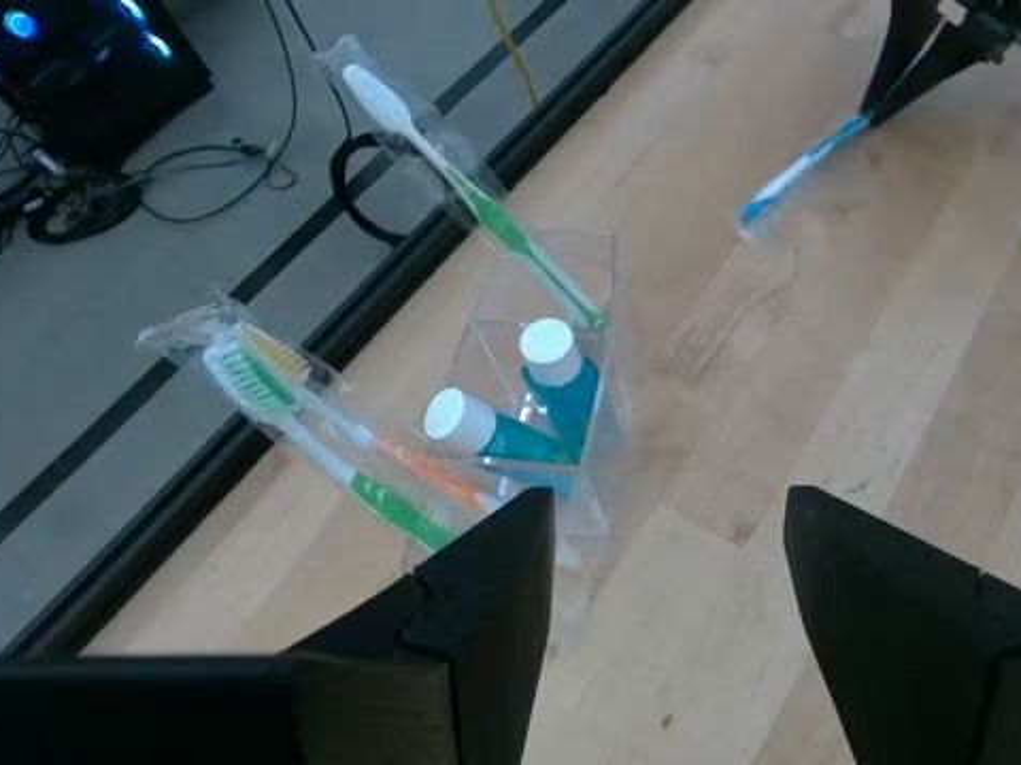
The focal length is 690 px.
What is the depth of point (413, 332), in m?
0.42
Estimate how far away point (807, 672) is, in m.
0.29
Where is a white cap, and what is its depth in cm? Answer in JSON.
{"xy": [551, 358], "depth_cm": 27.8}
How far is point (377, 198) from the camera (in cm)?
171.7
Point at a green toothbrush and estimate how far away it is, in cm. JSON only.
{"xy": [254, 385], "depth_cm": 19.2}
